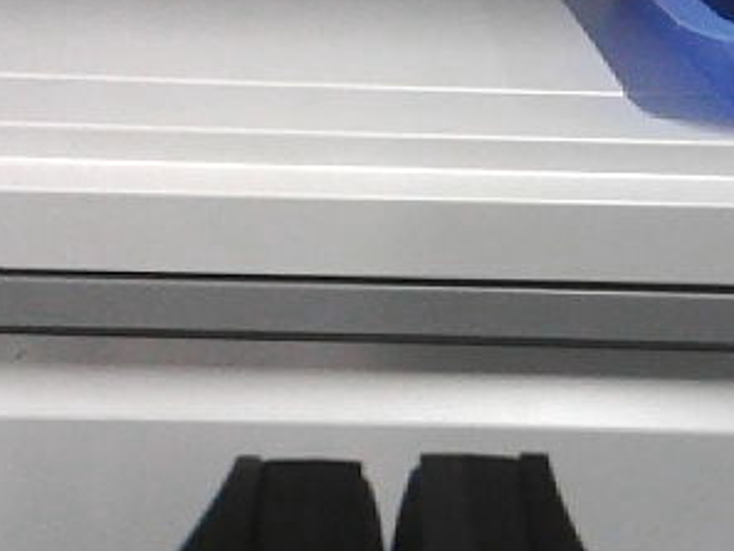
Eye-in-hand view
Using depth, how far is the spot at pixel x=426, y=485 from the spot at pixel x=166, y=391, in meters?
0.250 m
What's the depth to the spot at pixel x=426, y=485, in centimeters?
10.5 cm
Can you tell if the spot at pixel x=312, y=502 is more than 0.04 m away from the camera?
yes
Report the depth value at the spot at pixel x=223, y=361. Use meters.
0.348 m
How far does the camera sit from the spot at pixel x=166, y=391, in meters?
0.348 m
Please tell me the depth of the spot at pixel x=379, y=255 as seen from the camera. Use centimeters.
32.8 cm
